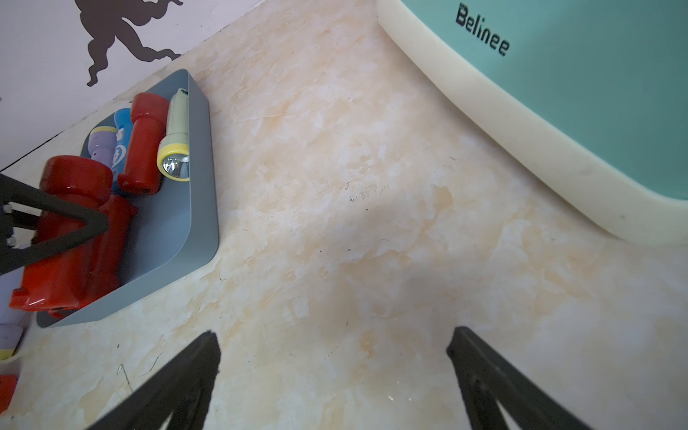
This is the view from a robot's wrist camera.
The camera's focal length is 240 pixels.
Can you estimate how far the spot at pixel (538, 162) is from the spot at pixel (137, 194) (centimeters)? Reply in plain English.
That's roughly 42.5 centimeters.

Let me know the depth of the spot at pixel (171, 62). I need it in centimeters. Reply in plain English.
About 45.5 centimeters from the camera.

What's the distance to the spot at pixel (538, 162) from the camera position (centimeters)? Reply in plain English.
I'd estimate 14.9 centimeters.

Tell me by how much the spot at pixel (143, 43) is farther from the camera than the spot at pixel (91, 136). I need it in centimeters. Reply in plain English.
By about 12.9 centimeters.

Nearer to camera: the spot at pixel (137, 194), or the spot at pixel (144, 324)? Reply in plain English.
Pretty sure it's the spot at pixel (144, 324).

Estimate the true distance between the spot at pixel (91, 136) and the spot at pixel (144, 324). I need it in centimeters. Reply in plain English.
roughly 25.9 centimeters

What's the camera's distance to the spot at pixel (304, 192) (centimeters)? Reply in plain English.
Depth: 23.5 centimeters.

